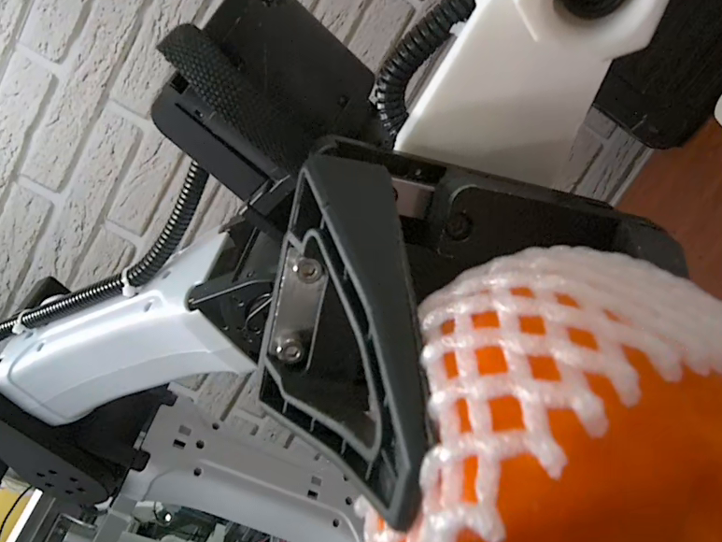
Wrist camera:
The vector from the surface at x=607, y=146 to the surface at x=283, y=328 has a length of 650mm.
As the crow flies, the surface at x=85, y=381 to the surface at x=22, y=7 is 438mm.
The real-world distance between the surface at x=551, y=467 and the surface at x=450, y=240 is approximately 89mm.
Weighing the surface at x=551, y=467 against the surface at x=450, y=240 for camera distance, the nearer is the surface at x=551, y=467.
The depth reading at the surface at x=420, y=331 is 123mm.
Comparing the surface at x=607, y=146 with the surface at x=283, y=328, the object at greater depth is the surface at x=607, y=146.
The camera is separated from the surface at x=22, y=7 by 675mm.
